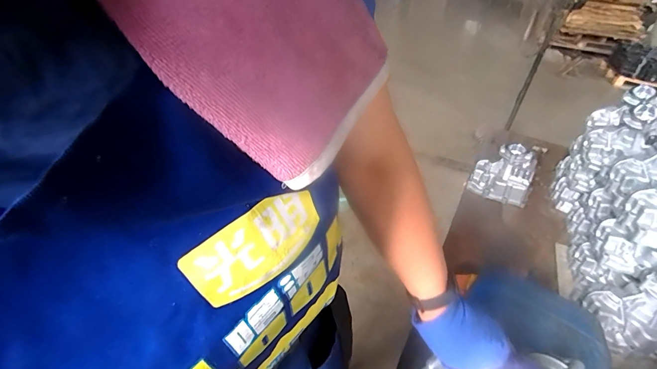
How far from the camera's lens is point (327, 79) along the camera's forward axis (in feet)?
0.475

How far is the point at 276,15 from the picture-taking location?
0.441 feet

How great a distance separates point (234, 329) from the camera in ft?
0.586

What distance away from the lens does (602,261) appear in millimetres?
1002

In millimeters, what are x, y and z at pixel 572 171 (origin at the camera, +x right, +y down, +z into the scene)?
(951, -51, 1315)

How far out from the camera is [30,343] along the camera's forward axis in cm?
13.1

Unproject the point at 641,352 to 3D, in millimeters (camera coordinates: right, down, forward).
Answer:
(799, 428, 859)

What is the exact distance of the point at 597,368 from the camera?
0.634 m

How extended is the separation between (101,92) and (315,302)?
0.187m

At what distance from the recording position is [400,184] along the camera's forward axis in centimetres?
32.5

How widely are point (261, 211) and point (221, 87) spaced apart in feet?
0.232

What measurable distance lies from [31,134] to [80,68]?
3.0 cm

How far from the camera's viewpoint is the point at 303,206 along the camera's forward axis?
18.8cm

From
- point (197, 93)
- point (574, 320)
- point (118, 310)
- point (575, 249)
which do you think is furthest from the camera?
point (575, 249)

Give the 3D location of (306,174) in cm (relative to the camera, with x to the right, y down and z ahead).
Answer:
(-0.9, -0.4, 14.1)

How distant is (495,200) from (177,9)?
4.769ft

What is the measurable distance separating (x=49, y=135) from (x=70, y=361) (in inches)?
3.61

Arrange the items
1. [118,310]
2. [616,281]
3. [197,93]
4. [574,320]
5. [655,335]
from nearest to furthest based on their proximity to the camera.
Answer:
1. [197,93]
2. [118,310]
3. [574,320]
4. [655,335]
5. [616,281]

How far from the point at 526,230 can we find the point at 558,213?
0.716ft

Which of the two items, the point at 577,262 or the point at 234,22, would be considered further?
the point at 577,262

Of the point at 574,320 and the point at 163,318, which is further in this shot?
the point at 574,320

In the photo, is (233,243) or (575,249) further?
(575,249)

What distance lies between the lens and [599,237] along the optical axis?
1.017m
